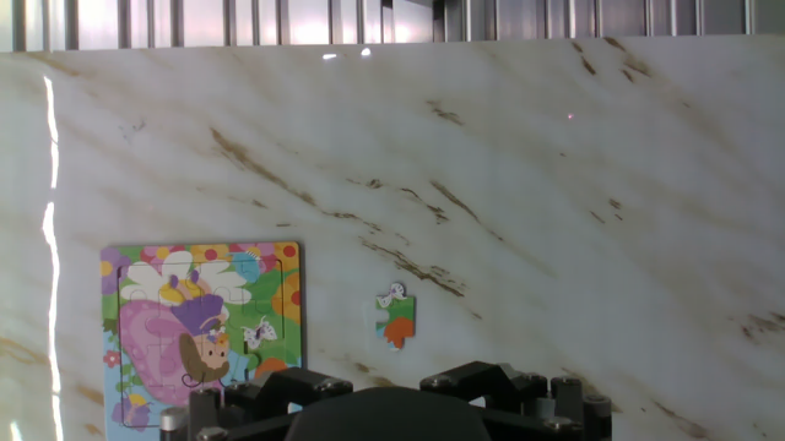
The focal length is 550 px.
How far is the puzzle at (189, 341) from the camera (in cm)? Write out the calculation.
Physical span ≈ 14.5 cm
Edges: (104, 344), (299, 338)
Apparent span = sqrt((299 - 104)^2 + (344 - 338)^2) = 195 px
Distance = focal length * physical span / apparent span = 550 * 14.5 / 195 = 40.9 cm
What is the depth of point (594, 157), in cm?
42.6
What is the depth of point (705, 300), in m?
0.43
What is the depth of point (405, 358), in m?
0.42
